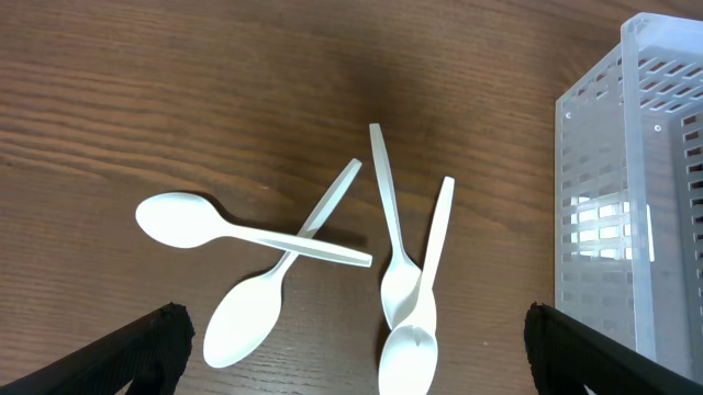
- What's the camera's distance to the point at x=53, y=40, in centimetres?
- 26.9 centimetres
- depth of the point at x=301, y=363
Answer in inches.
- 9.4 inches
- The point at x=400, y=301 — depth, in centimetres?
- 24.5 centimetres
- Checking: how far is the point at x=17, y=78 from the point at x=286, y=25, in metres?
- 0.202 metres
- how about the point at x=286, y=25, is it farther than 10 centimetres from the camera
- yes
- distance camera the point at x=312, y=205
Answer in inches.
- 10.3 inches
